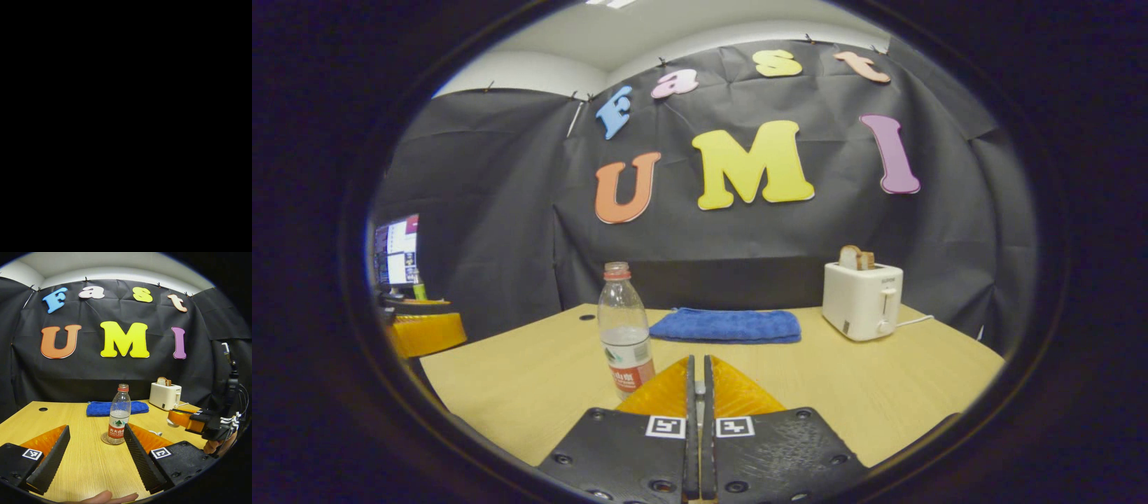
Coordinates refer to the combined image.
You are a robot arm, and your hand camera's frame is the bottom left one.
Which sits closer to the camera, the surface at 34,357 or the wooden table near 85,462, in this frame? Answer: wooden table near 85,462
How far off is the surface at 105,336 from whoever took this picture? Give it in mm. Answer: 688
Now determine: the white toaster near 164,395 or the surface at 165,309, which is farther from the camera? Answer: surface at 165,309
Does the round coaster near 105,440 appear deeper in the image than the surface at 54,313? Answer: No.
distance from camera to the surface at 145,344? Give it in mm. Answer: 755
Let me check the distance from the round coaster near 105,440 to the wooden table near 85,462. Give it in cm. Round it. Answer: 12
